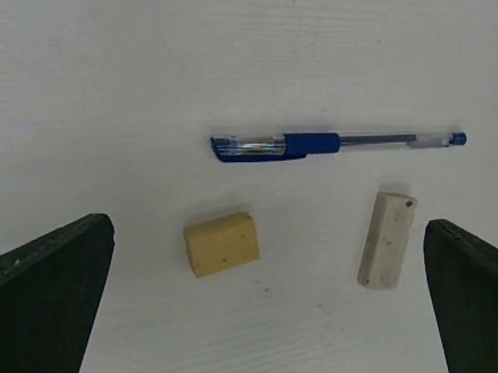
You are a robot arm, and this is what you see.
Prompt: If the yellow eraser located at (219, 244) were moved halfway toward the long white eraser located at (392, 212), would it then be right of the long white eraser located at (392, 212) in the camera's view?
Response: no

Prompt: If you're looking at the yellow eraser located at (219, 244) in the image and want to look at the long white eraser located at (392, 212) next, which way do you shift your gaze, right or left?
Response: right

